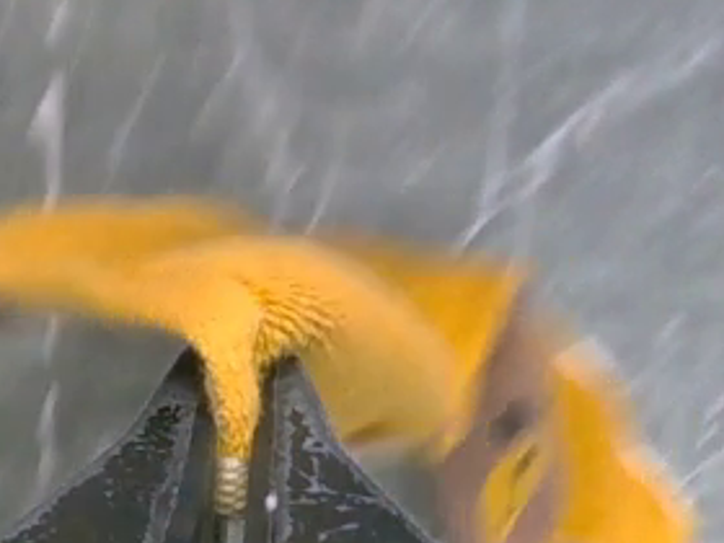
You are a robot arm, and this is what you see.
Input: If you measured straight from the surface at (399,169) to the surface at (182,127) with a ruler, what would you get? In inches, please. Round it. Format: JSON
Output: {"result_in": 4}
Input: Depth of the surface at (624,420) from the viewer? In inches, please. Round it. Format: JSON
Output: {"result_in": 20}
Input: what depth is the surface at (16,16) at
In inches, please. Round it. Format: JSON
Output: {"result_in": 16}
Input: I want to know how far the surface at (642,218) is from the camera. In inches, please. Round it. Format: JSON
Output: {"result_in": 22}
Input: How far away does the surface at (182,127) sit from the point where this was shot? In inches, please. Round it. Format: JSON
Output: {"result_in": 17}
